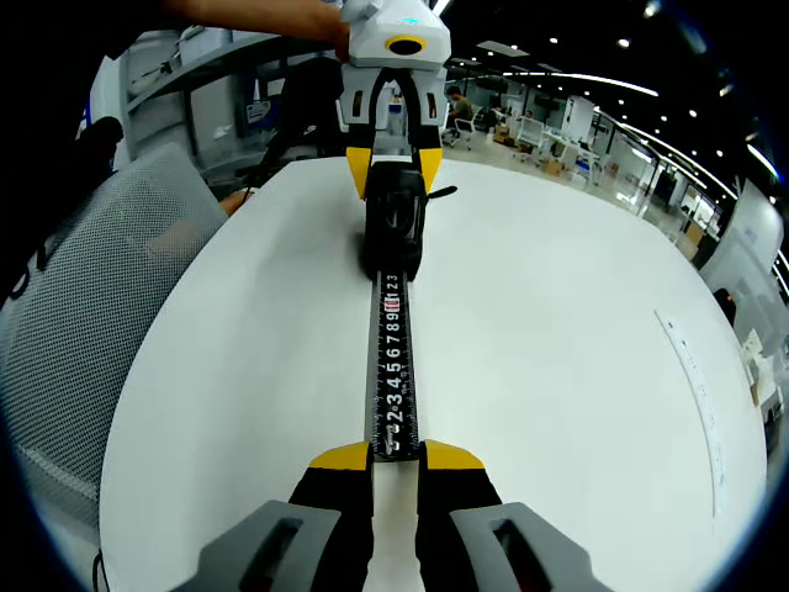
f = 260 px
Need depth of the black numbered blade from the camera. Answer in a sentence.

It's 123 millimetres away.

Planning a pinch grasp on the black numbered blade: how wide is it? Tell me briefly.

Around 22 millimetres, I'd say.

